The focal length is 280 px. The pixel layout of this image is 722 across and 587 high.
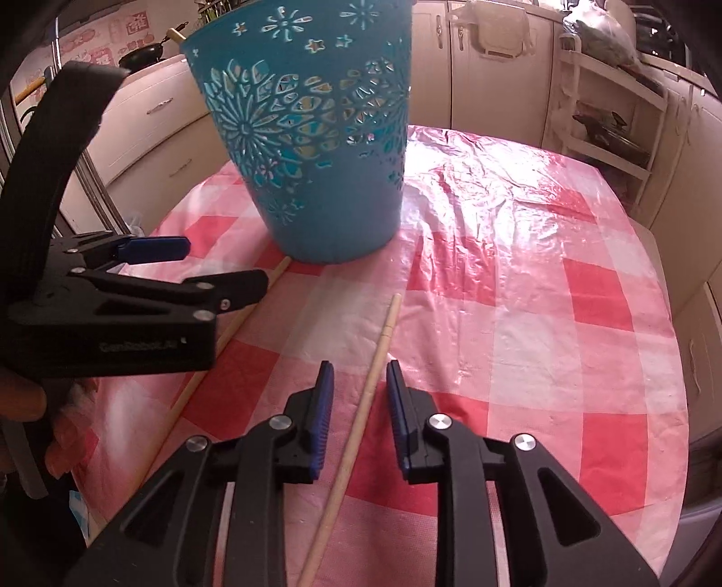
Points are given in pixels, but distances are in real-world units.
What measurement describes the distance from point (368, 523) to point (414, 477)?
5.2 centimetres

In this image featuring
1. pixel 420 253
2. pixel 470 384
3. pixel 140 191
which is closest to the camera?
pixel 470 384

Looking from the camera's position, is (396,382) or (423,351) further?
(423,351)

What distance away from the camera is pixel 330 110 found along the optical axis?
9.7 cm

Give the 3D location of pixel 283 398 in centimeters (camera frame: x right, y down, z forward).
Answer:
(-3.8, 4.7, 12.7)

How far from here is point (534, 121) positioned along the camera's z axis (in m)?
0.701

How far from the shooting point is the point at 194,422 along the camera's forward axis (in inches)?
4.74

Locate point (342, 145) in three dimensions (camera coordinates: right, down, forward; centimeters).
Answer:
(-0.9, -7.2, 11.4)

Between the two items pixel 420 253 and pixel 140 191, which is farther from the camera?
pixel 140 191

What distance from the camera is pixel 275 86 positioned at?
8.4cm

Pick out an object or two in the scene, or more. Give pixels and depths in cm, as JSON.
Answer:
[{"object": "teal plastic basket", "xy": [315, 149], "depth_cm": 11.3}]

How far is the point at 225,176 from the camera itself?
0.961 ft

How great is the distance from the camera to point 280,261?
0.188m

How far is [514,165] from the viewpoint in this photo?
24.1cm

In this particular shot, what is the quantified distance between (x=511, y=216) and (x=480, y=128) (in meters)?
0.933

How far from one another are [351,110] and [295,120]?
25 millimetres

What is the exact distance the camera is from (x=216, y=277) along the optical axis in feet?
0.363

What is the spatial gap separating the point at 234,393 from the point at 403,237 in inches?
5.74
